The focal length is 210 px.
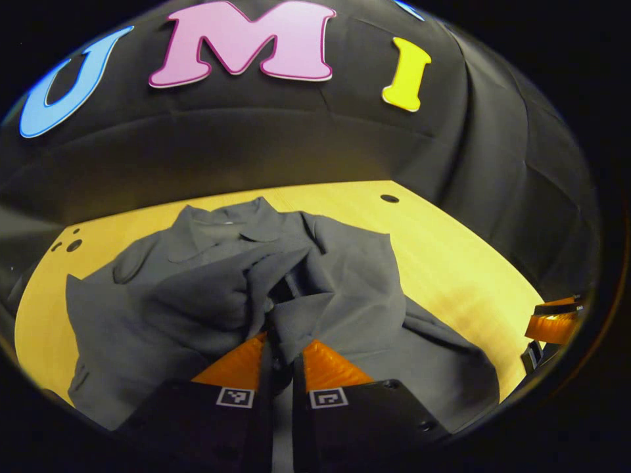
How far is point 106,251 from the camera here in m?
0.255

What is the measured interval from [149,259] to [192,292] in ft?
0.501

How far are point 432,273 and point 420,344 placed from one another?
0.180 m

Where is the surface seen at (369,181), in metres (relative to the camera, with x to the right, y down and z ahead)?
(0.176, -0.196, 0.634)

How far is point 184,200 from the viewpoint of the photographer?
433mm

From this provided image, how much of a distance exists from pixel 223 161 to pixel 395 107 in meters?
0.472

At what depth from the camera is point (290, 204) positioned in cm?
45.2

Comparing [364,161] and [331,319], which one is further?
[364,161]

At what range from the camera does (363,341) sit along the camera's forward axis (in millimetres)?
175

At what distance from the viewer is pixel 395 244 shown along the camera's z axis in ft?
1.277

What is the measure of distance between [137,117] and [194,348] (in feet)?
1.471

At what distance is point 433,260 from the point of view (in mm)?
365

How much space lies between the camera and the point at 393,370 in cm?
15.3

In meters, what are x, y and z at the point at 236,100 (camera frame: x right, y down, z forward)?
(-0.137, -0.302, 0.306)

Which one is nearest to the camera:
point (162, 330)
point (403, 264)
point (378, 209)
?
point (162, 330)

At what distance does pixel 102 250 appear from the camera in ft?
0.834

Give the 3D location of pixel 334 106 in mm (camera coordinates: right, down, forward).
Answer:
(56, -335, 392)

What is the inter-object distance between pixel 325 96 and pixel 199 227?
40.3 centimetres

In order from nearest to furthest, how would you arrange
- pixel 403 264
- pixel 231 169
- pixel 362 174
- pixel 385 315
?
pixel 385 315
pixel 403 264
pixel 231 169
pixel 362 174

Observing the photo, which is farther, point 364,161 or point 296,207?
point 364,161

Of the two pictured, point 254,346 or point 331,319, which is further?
point 331,319

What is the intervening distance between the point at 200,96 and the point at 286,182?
31.8 centimetres

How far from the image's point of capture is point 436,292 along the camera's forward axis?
285mm
